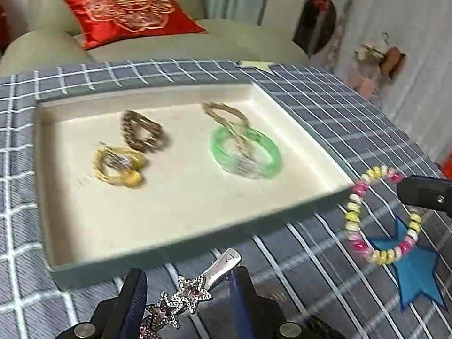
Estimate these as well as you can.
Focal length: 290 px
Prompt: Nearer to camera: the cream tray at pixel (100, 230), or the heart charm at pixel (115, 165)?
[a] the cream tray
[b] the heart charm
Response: a

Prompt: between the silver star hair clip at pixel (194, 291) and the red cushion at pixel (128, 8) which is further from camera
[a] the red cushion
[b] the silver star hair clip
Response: a

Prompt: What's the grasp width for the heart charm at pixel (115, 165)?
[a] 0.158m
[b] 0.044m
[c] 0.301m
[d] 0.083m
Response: b

